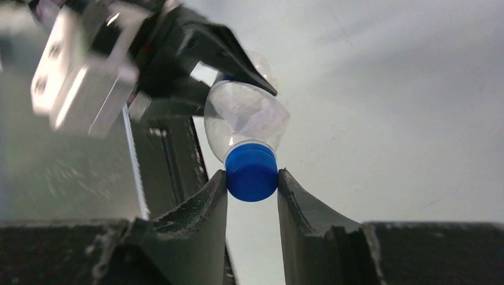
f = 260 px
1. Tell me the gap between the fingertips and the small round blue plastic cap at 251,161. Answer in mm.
21
